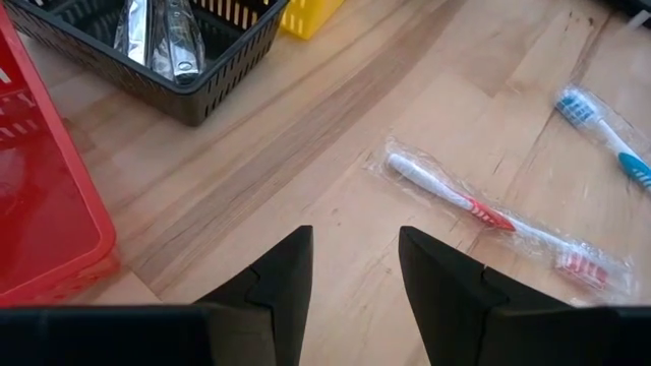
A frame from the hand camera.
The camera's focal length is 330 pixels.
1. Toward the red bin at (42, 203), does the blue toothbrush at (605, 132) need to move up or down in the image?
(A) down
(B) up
A
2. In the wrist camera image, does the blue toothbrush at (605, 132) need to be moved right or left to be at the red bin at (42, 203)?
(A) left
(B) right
A
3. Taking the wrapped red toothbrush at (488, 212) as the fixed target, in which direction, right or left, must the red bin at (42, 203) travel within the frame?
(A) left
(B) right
B
